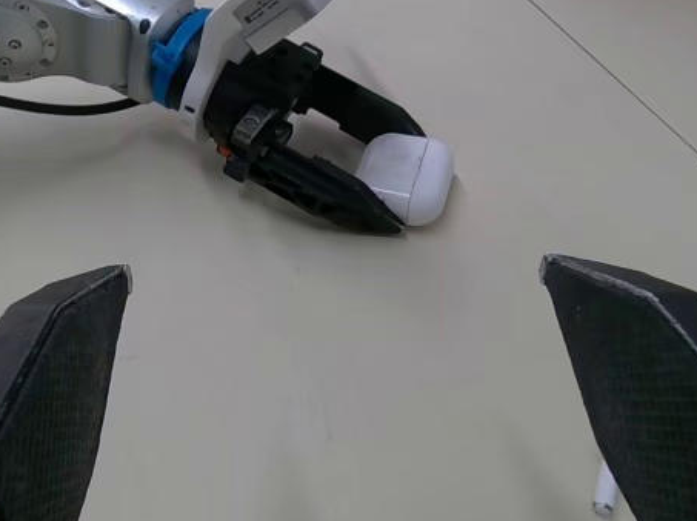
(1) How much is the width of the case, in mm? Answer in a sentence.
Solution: The width across the case works out to 52 millimetres.
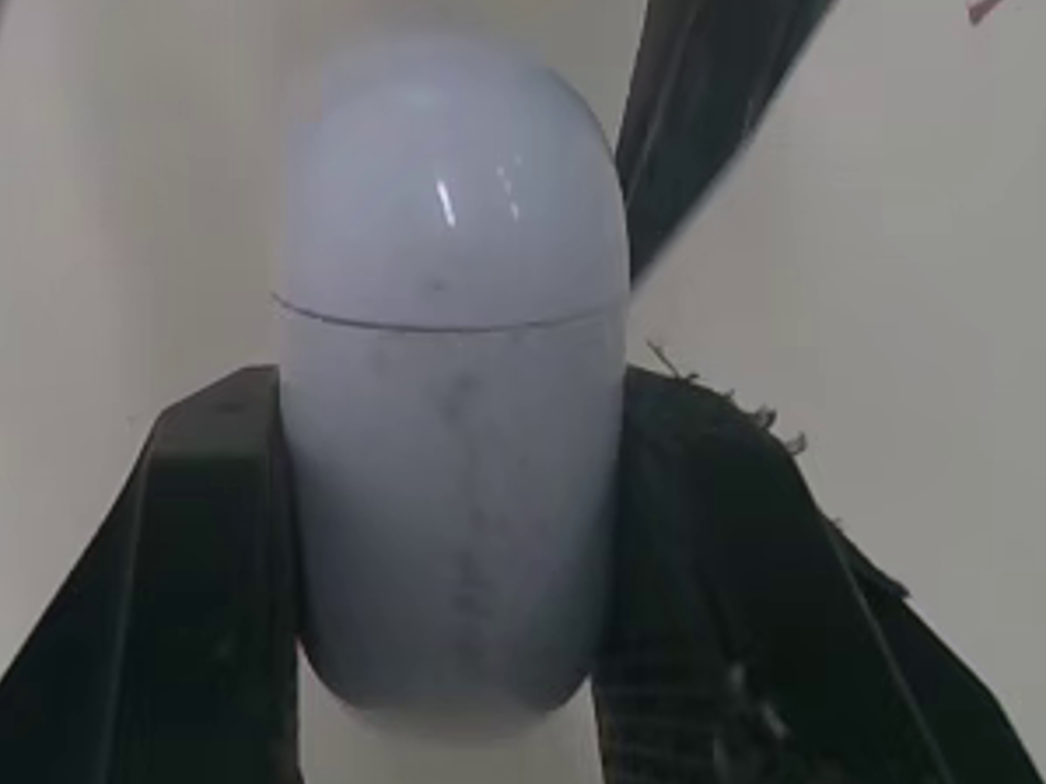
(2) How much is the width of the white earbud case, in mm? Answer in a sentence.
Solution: The width across the white earbud case works out to 20 millimetres.
